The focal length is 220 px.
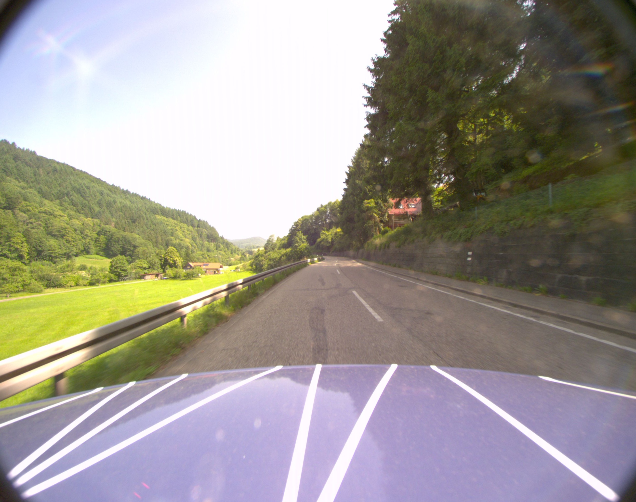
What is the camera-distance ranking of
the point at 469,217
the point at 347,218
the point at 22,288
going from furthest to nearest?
the point at 22,288
the point at 347,218
the point at 469,217

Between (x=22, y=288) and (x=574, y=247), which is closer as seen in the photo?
(x=574, y=247)

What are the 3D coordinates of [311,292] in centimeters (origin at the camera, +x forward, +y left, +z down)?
(951, 35, 165)

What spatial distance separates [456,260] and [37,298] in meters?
102

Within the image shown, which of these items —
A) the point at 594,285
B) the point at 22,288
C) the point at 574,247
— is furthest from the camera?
the point at 22,288

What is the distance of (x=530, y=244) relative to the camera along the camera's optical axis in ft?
24.3

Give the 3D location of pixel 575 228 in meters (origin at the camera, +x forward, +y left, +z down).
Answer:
(6.05, -6.93, -0.69)

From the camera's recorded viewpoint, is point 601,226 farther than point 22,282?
No

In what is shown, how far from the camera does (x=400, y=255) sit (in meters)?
20.3

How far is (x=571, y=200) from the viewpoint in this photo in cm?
640

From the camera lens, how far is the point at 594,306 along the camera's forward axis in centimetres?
545

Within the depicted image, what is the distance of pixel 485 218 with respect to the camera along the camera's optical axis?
34.5 feet

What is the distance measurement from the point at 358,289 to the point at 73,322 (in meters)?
50.6

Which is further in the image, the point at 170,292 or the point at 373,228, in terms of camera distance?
the point at 170,292

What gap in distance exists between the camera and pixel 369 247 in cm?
4013

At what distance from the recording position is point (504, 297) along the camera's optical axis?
763 cm

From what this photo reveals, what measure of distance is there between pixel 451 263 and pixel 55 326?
54.1m

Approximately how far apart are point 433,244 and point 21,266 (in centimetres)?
12164

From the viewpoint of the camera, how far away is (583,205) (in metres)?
6.69

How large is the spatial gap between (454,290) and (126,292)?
311ft

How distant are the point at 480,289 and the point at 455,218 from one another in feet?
18.1

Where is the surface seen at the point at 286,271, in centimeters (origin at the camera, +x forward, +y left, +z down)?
(1616, 235, 129)

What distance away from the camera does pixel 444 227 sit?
1336 cm
